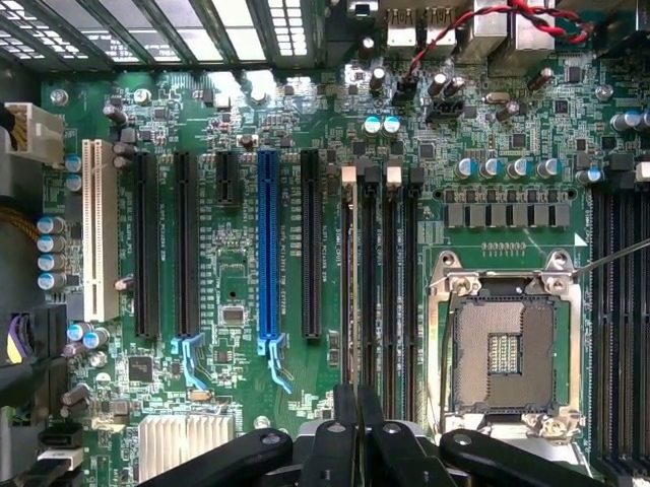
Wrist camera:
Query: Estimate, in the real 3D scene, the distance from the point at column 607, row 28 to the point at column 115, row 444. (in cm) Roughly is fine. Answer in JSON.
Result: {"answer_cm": 32}
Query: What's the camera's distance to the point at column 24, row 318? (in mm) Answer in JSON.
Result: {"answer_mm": 175}
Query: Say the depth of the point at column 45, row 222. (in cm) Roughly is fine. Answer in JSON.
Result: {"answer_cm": 19}
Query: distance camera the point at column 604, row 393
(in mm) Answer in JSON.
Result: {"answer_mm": 196}
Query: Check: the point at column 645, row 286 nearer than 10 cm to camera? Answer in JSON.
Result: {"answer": false}
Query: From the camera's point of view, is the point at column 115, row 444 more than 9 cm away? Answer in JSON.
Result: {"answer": true}
